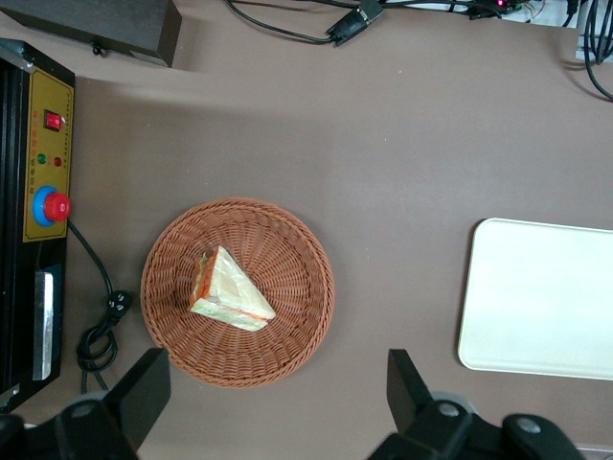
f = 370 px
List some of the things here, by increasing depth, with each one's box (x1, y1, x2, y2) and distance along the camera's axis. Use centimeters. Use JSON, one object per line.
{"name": "black control box", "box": [0, 38, 75, 413], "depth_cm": 47.9}
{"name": "sandwich", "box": [191, 245, 276, 332], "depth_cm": 50.4}
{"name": "dark gray box", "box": [0, 0, 182, 66], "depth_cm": 51.2}
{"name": "black power cable", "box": [68, 220, 131, 394], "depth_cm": 58.0}
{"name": "black power cable", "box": [223, 0, 502, 45], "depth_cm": 58.1}
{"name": "black cable adapter", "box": [327, 0, 383, 46], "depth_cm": 58.2}
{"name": "brown wicker basket", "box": [141, 198, 334, 387], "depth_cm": 59.8}
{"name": "white tray", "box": [459, 218, 613, 380], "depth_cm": 64.7}

